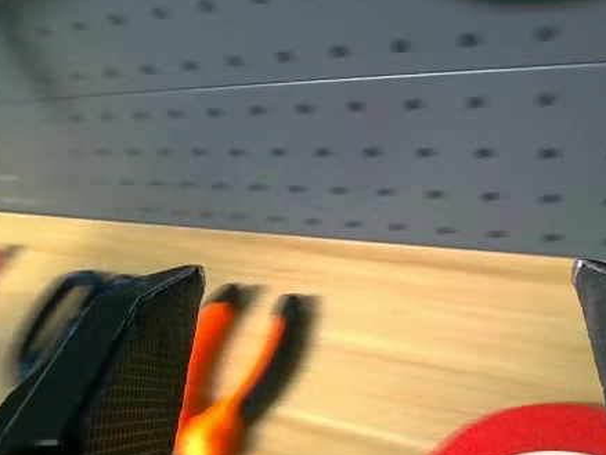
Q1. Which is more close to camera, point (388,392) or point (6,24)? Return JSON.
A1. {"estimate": "point (388,392)"}

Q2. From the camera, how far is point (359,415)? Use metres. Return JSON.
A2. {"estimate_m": 0.224}

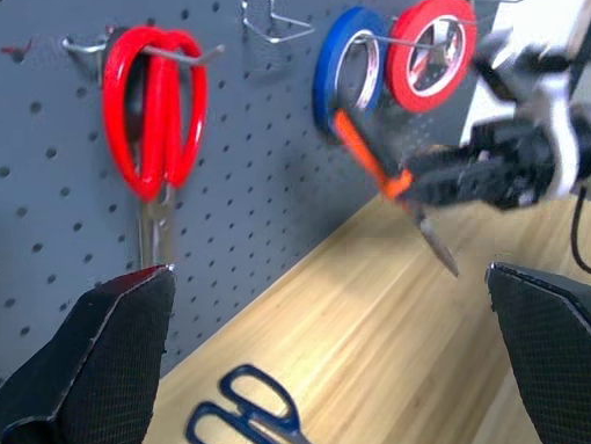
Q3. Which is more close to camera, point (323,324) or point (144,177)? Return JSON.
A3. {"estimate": "point (144,177)"}

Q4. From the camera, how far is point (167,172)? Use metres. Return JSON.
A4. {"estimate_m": 0.271}

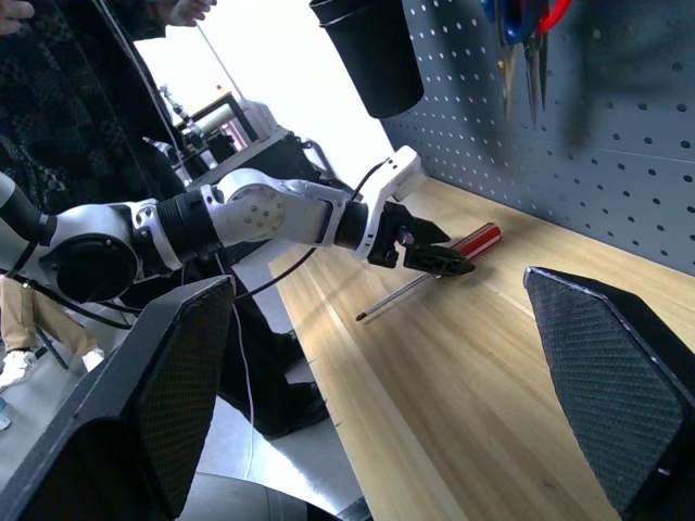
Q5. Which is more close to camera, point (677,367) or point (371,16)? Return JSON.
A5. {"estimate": "point (677,367)"}

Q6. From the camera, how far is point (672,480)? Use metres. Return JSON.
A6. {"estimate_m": 0.060}

